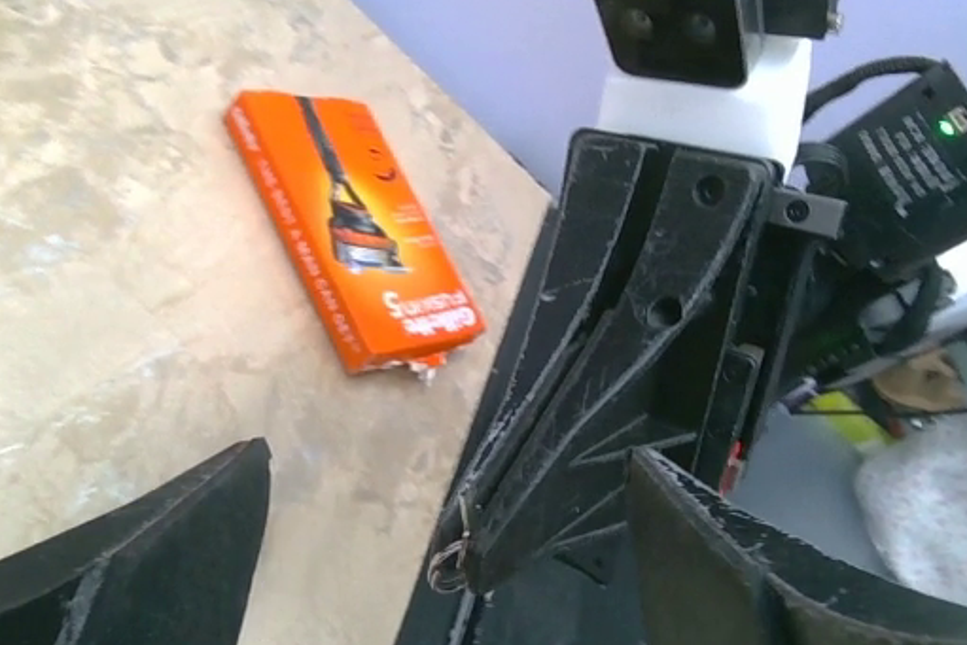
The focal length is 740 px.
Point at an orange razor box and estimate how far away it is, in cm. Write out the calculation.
Position in the image: (383, 282)
Edge pixels: (292, 95), (425, 365)
Apparent span = √((425 - 292)² + (365 - 95)²) = 301 px
Actual span ≈ 18.3 cm
Distance from the camera = focal length · actual span / apparent span = 740 · 18.3 / 301 = 45.0 cm
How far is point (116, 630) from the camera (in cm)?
8.7
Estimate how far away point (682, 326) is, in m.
0.184
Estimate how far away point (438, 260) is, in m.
0.464
